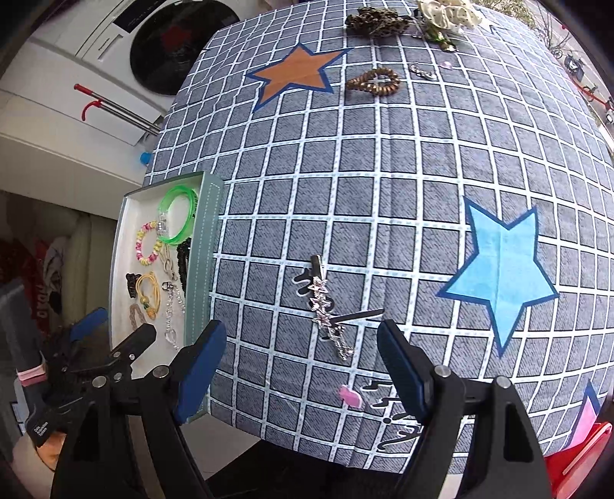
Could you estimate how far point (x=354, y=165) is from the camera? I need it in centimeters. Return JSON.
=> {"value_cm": 20.2}
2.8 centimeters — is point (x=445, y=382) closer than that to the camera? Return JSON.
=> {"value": false}
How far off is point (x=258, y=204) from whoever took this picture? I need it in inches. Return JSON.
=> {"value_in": 9.3}
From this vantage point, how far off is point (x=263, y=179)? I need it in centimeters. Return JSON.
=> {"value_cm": 23.8}
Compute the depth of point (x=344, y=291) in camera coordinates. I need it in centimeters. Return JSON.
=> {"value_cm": 19.6}
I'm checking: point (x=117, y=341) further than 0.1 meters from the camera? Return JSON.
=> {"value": true}
